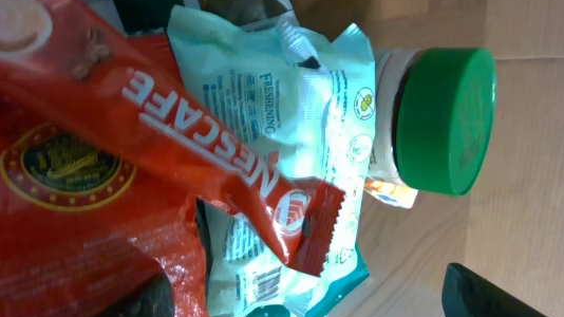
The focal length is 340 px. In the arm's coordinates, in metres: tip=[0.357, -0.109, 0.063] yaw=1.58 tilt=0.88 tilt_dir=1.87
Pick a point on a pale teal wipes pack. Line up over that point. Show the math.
Pale teal wipes pack: at (283, 82)
Spot straight below the gripper: (199, 249)
Offset right in the picture ~ 0.023 m
Offset up in the picture ~ 0.060 m
Picture right, in the arm's axes = (cos(yaw), sin(yaw)) = (cos(1.58), sin(1.58)) = (-0.009, 1.000)
Picture up, in the arm's axes = (-sin(yaw), cos(yaw)) = (-1.000, -0.009)
Move = offset right * picture right + offset up * picture up = 0.023 * (-0.009, 1.000) + 0.060 * (-1.000, -0.009) = (-0.060, 0.022) m
Target = tip + move = (0.357, -0.109) + (-0.060, 0.022) = (0.297, -0.087) m
Length of the move = sqrt((-0.060)**2 + 0.022**2) = 0.064 m
Already lined up (within 0.02 m)? 0.064 >= 0.02, so no
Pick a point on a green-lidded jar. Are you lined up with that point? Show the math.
Green-lidded jar: at (435, 86)
Spot straight below the gripper: (199, 249)
Offset right in the picture ~ 0.077 m
Offset up in the picture ~ 0.059 m
Picture right, in the arm's axes = (cos(yaw), sin(yaw)) = (cos(1.58), sin(1.58)) = (-0.009, 1.000)
Picture up, in the arm's axes = (-sin(yaw), cos(yaw)) = (-1.000, -0.009)
Move = offset right * picture right + offset up * picture up = 0.077 * (-0.009, 1.000) + 0.059 * (-1.000, -0.009) = (-0.060, 0.076) m
Target = tip + move = (0.357, -0.109) + (-0.060, 0.076) = (0.297, -0.033) m
Length of the move = sqrt((-0.060)**2 + 0.076**2) = 0.097 m
Lined up (within 0.02 m)? 0.097 >= 0.02, so no
